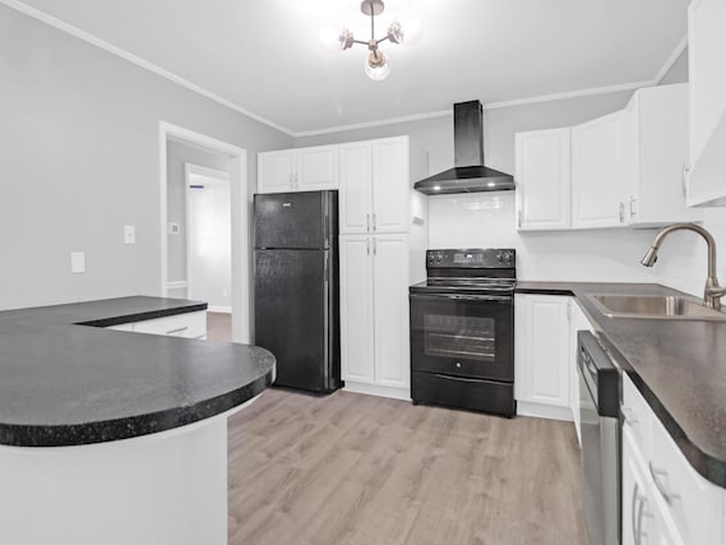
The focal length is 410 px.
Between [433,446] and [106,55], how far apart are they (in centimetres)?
311

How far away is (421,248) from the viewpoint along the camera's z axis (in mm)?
3605

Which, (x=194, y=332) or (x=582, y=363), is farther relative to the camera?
(x=194, y=332)

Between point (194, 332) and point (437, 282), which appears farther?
point (437, 282)

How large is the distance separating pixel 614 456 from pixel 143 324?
1929 millimetres

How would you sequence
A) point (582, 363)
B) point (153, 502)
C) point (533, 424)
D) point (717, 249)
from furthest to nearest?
point (533, 424), point (717, 249), point (582, 363), point (153, 502)

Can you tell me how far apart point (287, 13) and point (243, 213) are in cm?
184

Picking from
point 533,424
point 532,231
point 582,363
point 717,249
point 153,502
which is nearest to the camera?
point 153,502

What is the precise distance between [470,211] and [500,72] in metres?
1.13

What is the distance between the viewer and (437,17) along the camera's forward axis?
2227 mm

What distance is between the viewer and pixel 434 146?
3782mm

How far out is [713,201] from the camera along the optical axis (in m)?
1.32

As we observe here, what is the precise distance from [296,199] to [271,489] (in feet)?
7.21

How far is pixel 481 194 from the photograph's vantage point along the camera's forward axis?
359 centimetres

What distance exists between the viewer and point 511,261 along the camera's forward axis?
3430 mm

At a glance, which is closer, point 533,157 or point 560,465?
point 560,465

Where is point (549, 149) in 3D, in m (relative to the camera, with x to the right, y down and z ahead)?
(1.38, -0.91, 3.07)

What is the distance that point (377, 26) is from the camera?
229cm

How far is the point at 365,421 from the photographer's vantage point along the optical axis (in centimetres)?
289

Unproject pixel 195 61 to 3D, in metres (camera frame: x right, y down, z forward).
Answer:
(-1.12, -1.41, 2.74)

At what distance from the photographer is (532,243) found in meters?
3.45

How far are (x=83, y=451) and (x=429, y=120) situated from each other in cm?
369

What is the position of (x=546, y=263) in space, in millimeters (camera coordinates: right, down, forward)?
(1517, -75, 3421)
